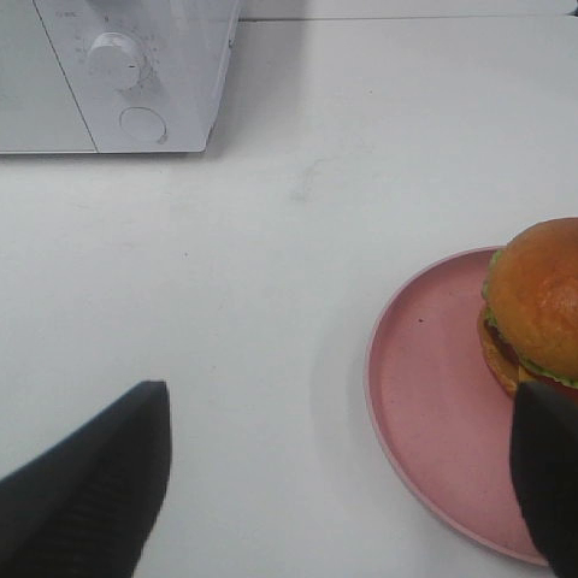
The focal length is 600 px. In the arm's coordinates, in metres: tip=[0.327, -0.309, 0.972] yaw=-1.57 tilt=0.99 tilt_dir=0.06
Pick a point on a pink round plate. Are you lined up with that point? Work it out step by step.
Pink round plate: pixel (428, 385)
Going straight down, the gripper lands: below the picture
Gap right in the picture ≈ 0.040 m
Gap up in the picture ≈ 0.110 m
Picture right, in the arm's axes = (cos(yaw), sin(yaw)) = (cos(-1.57), sin(-1.57)) = (0.001, -1.000)
Picture up, in the arm's axes = (-sin(yaw), cos(yaw)) = (1.000, 0.001)
Move = gap right × picture right + gap up × picture up = 0.040 × (0.001, -1.000) + 0.110 × (1.000, 0.001) = (0.110, -0.040) m
Goal = tip + move = (0.327, -0.309) + (0.110, -0.040) = (0.437, -0.349) m
Distance to move = √(0.110² + (-0.040)²) = 0.117 m
Lined up (within 0.02 m)? 0.117 ≥ 0.02, so no
